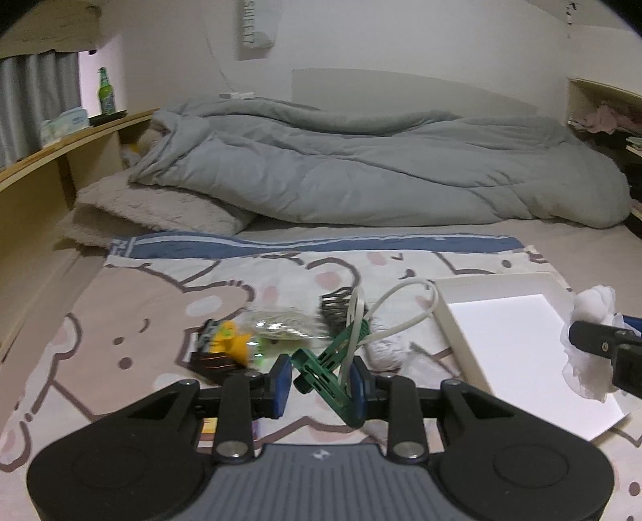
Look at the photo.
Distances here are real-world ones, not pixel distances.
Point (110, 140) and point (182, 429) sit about 1.04 metres from each other.
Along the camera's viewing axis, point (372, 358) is 0.37 metres out.
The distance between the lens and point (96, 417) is 0.28 metres.
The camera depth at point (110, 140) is 0.70 metres.
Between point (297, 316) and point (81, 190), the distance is 0.62 metres.
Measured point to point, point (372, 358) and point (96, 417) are 0.37 metres apart.
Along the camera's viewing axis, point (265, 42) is 0.78 metres out.
